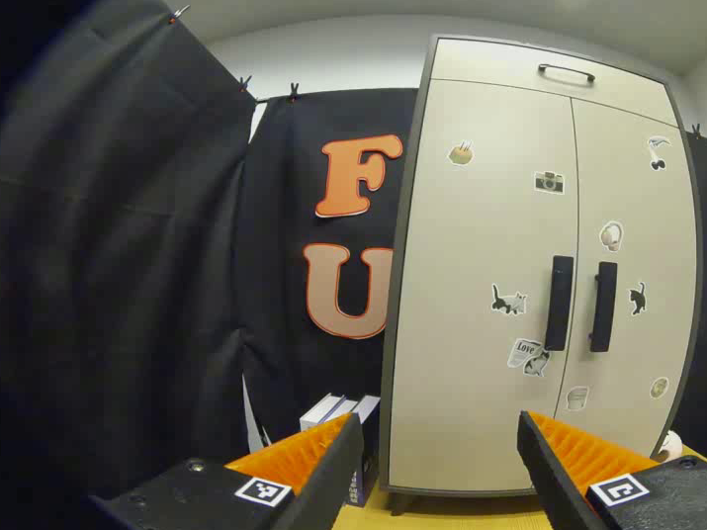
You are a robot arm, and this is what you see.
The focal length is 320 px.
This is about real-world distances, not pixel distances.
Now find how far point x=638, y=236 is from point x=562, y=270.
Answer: 0.178m
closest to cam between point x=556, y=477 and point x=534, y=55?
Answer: point x=556, y=477
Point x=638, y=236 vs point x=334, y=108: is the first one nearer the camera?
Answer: yes
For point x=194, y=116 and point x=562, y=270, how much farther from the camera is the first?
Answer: 0.444m
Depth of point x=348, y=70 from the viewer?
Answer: 1.209m
